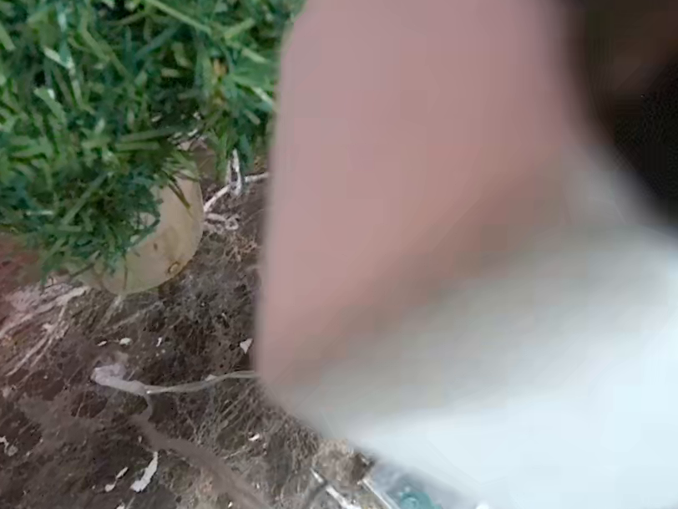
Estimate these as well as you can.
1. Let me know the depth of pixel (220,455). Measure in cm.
29.7 centimetres
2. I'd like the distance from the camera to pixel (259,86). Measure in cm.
14.4 centimetres
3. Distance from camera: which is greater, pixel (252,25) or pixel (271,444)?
Pixel (271,444)
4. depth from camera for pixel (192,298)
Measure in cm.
33.3 centimetres
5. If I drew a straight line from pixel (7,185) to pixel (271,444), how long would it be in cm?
21.0 centimetres
